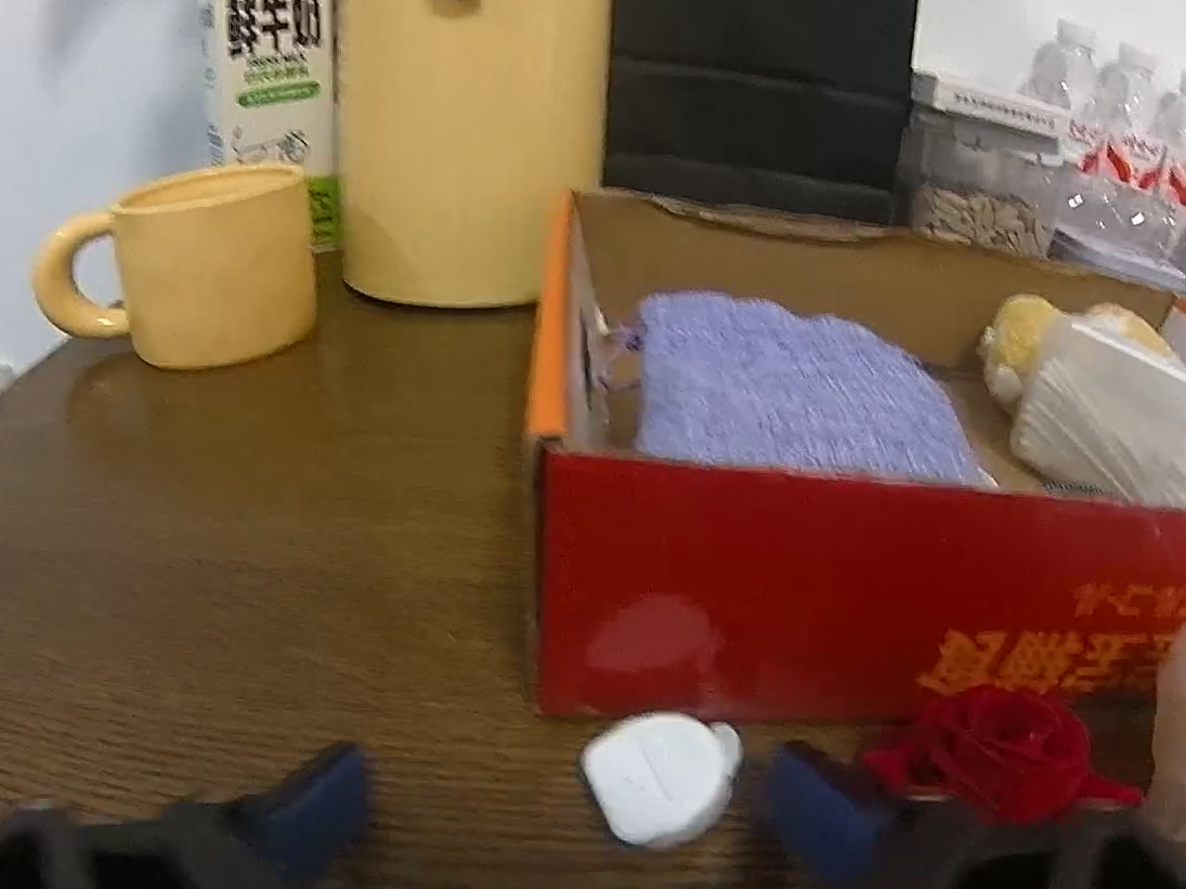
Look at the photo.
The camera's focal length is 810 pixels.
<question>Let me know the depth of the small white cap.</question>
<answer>Estimated at 15.2 centimeters.</answer>
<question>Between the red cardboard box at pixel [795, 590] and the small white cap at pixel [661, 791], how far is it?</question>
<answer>They're about 4.7 centimeters apart.</answer>
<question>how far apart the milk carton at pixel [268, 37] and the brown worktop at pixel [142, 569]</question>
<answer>Around 34.7 centimeters.</answer>
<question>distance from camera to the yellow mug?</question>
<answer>Somewhere near 30.0 centimeters.</answer>
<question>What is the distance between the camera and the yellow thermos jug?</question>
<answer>Roughly 31.7 centimeters from the viewpoint.</answer>
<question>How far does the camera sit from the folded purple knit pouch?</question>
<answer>Roughly 20.5 centimeters from the viewpoint.</answer>
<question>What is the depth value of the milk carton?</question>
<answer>That's 37.6 centimeters.</answer>
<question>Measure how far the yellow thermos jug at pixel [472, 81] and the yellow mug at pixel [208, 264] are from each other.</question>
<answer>I get 14.2 centimeters.</answer>
